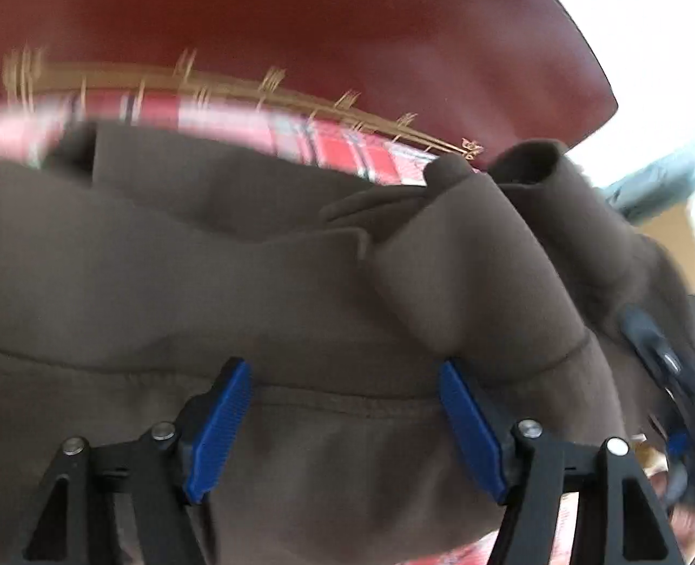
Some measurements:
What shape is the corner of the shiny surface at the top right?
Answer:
Rounded
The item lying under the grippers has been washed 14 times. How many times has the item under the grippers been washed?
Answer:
It has been washed 14 times.
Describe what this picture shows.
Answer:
A dark brown garment lies bunched up on a fringed red plaid cloth, with black and blue gripper fingers reaching in over it.
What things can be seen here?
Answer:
Dark brown garment, fringed plaid cloth, shiny reddish-brown surface, black and blue grippers
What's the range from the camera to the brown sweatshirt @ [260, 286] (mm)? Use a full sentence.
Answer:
The distance between the lens and the brown sweatshirt @ [260, 286] is 128 millimetres.
